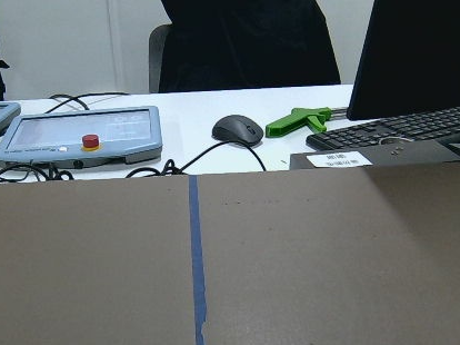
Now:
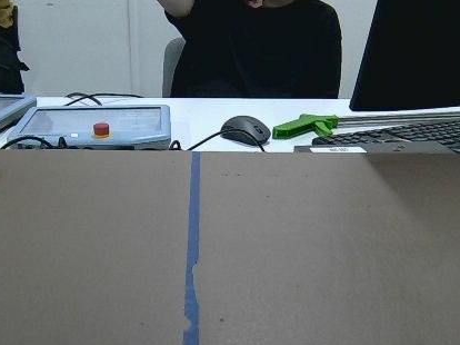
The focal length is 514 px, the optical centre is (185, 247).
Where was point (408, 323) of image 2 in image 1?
out of view
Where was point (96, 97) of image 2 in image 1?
[81, 99]
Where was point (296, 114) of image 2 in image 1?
[288, 108]
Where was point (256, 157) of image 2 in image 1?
[254, 178]
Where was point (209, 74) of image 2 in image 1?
[195, 63]
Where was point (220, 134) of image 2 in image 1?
[212, 135]
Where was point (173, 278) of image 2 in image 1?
[183, 343]
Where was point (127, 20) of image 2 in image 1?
[105, 2]
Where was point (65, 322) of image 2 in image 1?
out of view
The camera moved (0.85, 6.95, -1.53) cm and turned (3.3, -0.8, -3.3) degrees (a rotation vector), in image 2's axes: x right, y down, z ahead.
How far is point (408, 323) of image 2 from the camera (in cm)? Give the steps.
In image 1: out of view, so can't triangulate
Estimated depth ≈ 35.0 cm
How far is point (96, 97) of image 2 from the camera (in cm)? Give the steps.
In image 1: (81, 99)
Lens distortion: small
With the camera's turn undone = (81, 99) rotated by (-3.3, 0.8, 3.3) degrees = (98, 125)
Parallax in y = 125 − 97 = 28 px
Pixels from centre = 125 − 247 = -122 px
Depth = (focal length × move down − pixels from centre × move ahead) / parallax = (514 × 6.95 − (-122) × (-1.53)) / 28 = (3572.3 − 186.66) / 28 = 3385.64 / 28 = 120.9 cm
